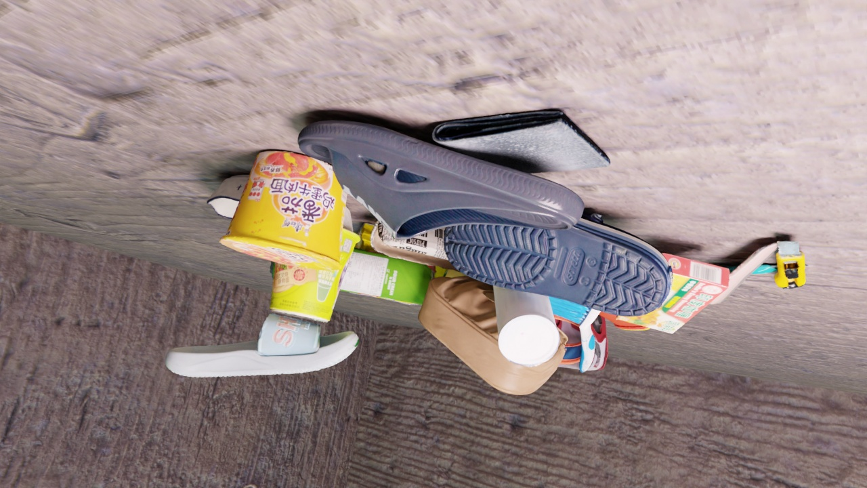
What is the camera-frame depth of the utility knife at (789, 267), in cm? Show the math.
Edges: (790, 241), (789, 288)
Physical span across the view ≈ 5.2 cm
Span in the image = √((790 − 789)² + (288 − 241)²) = 47 px
Focal length ≈ 620 px
Distance from the camera = focal length × physical span ÷ span in the image = 620 × 5.2 ÷ 47 = 68.6 cm
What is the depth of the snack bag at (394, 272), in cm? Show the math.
Edges: (357, 247), (442, 247)
Physical span across the view ≈ 14.6 cm
Span in the image = 442 − 357 = 85 px
Distance from the camera = focal length × physical span ÷ span in the image = 620 × 14.6 ÷ 85 = 106.5 cm
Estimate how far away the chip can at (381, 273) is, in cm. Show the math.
Edges: (344, 270), (427, 288)
Physical span across the view ≈ 12.7 cm
Span in the image = √((427 − 344)² + (288 − 270)²) = 85 px
Distance from the camera = focal length × physical span ÷ span in the image = 620 × 12.7 ÷ 85 = 92.6 cm
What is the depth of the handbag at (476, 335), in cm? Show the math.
Edges: (427, 289), (555, 372)
Physical span across the view ≈ 20.8 cm
Span in the image = √((555 − 427)² + (372 − 289)²) = 153 px
Distance from the camera = focal length × physical span ÷ span in the image = 620 × 20.8 ÷ 153 = 84.3 cm
